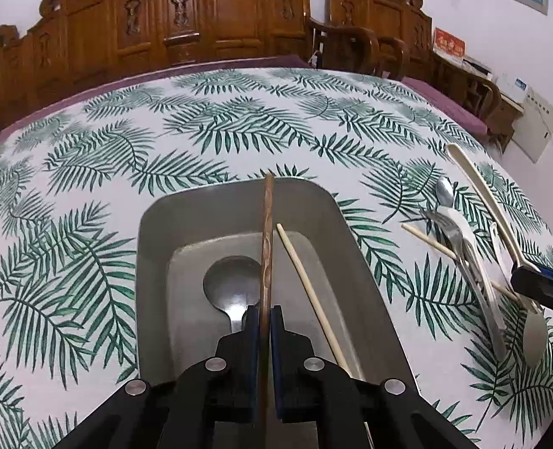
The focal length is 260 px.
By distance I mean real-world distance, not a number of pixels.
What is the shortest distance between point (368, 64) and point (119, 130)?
0.707 m

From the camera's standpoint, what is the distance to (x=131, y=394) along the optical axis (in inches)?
2.16

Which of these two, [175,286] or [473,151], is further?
[473,151]

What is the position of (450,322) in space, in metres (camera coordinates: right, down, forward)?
(0.145, 0.076, 0.167)

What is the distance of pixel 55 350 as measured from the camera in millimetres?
123

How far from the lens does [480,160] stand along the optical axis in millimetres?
375

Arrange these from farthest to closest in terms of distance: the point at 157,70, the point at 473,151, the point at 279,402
the point at 157,70 → the point at 473,151 → the point at 279,402

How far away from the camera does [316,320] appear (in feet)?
0.535

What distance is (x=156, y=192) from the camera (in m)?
0.235

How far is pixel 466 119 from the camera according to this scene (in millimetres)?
832

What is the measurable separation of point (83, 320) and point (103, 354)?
0.034 m

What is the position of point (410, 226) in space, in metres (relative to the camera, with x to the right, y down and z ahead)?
(0.132, 0.000, 0.233)

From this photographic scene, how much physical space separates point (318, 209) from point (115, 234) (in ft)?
0.571

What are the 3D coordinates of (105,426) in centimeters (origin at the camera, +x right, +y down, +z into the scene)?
(-4.4, 5.1, 4.0)

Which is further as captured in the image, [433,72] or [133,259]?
[433,72]

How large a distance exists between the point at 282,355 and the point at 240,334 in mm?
21

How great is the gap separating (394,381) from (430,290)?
0.154m

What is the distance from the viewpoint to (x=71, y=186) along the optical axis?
0.783 feet

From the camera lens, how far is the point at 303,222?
20.0 centimetres

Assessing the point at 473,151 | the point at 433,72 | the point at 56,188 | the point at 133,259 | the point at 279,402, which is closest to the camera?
the point at 279,402

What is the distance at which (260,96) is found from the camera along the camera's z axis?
41.0cm

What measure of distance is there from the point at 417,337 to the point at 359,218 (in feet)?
0.386

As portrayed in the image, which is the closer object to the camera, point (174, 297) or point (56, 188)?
point (174, 297)
